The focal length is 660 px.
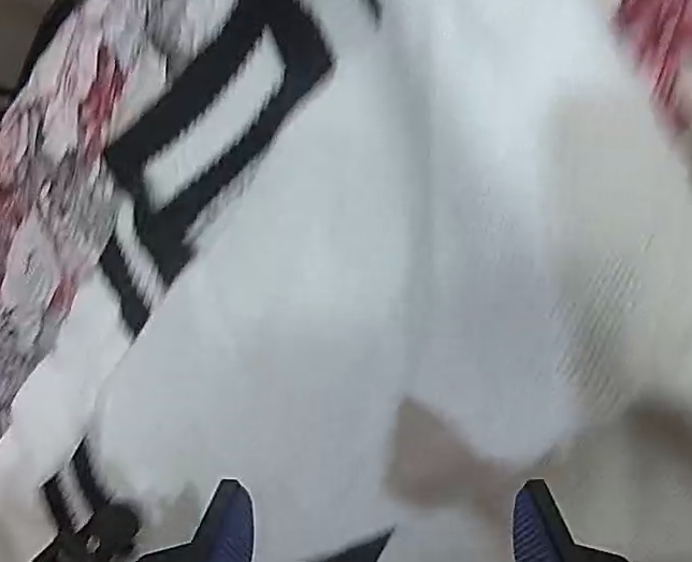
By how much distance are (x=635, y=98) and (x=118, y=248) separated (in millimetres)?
264

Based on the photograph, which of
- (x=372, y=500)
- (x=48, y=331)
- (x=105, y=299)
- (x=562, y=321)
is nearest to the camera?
(x=562, y=321)

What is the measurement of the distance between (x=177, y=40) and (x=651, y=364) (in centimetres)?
24.1

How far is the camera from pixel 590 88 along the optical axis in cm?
14.7

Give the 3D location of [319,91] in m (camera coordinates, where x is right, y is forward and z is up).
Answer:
(-0.009, 0.223, 0.066)

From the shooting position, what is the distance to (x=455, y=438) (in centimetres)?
17.0

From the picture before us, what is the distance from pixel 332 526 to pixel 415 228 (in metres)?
0.098

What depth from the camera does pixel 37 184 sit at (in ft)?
1.350

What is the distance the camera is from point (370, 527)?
191mm

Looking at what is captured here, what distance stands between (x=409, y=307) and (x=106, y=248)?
210 millimetres

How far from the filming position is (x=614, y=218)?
0.464 feet

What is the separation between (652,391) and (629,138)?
5.7 cm

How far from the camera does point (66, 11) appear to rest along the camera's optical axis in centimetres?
75.1

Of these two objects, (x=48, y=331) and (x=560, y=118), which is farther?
(x=48, y=331)

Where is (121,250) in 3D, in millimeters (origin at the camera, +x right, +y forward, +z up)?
(-114, 323, 16)

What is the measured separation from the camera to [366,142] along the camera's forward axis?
0.672 ft

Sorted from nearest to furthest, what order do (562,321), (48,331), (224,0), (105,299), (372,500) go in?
1. (562,321)
2. (372,500)
3. (224,0)
4. (105,299)
5. (48,331)

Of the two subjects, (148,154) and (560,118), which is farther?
(148,154)

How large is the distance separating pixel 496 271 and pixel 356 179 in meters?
0.063

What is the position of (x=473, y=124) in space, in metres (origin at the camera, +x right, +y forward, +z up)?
(0.034, 0.173, 0.043)

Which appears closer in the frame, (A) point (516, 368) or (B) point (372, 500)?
(A) point (516, 368)

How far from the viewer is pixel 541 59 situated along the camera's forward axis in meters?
0.158

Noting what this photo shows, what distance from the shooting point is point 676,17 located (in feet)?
0.433
